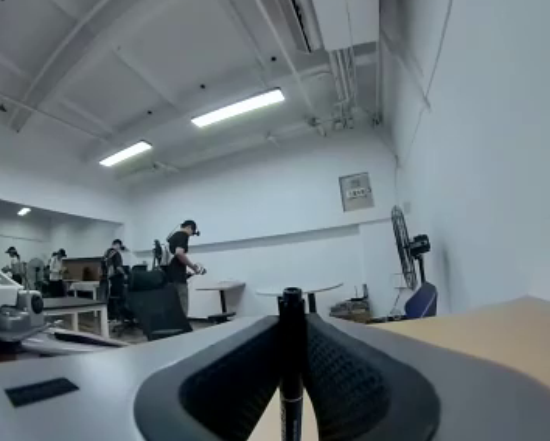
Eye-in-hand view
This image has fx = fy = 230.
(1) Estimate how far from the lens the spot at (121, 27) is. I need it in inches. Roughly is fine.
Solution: 69in
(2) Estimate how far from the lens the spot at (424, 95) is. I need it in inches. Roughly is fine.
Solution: 57in
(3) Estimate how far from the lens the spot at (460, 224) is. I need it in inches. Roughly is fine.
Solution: 51in
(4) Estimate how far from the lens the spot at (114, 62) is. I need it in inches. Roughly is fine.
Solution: 87in
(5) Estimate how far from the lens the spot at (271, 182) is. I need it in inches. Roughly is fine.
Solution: 150in
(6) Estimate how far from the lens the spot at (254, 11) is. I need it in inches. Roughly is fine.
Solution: 72in
